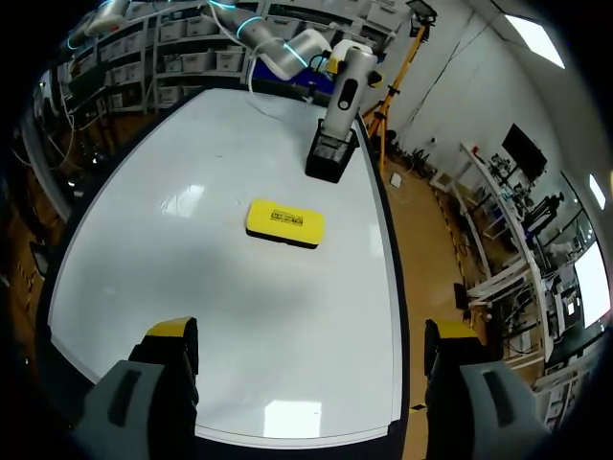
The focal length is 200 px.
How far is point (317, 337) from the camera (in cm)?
22.9
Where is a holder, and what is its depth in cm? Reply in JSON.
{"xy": [329, 158], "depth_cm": 35.6}
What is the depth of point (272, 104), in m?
0.556
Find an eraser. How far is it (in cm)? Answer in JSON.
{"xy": [283, 222], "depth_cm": 28.3}
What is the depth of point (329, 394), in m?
0.190
